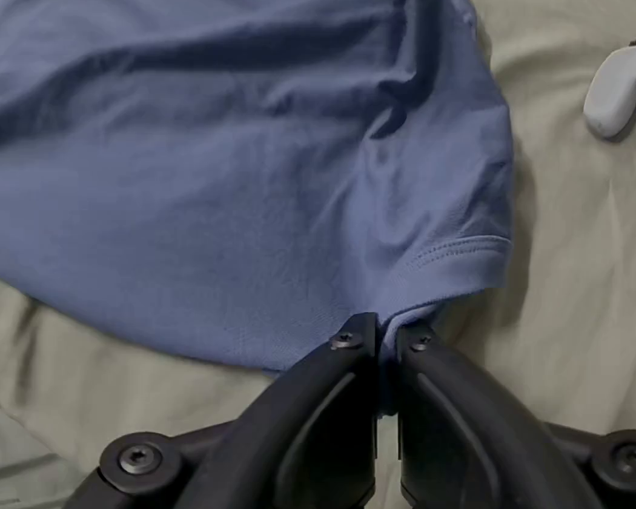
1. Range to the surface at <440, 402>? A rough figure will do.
~7 centimeters
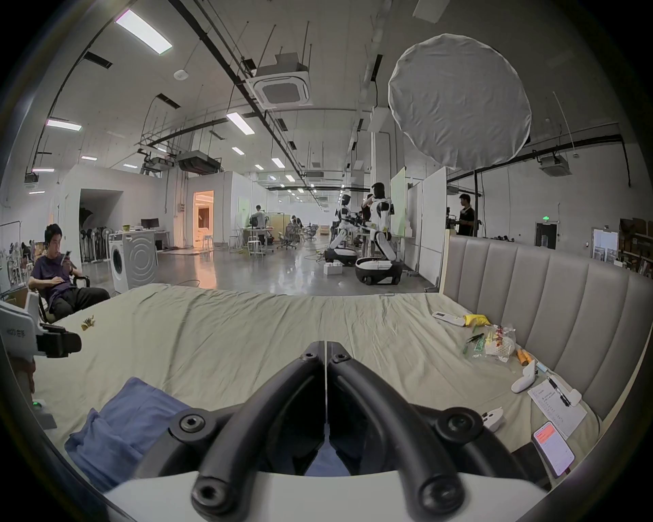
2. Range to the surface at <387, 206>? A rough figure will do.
~262 centimeters
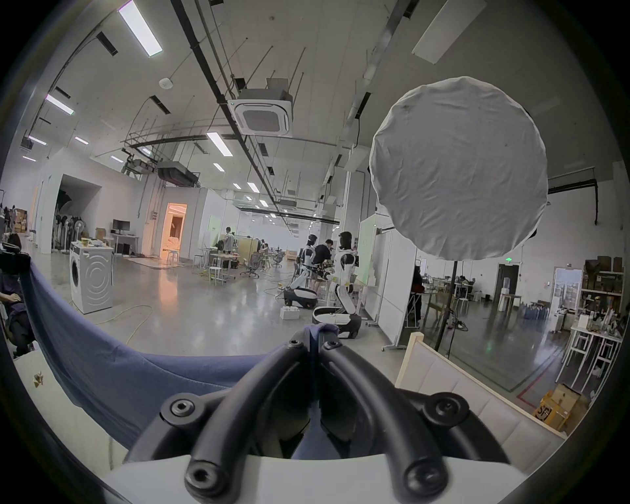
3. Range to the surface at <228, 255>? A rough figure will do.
~518 centimeters
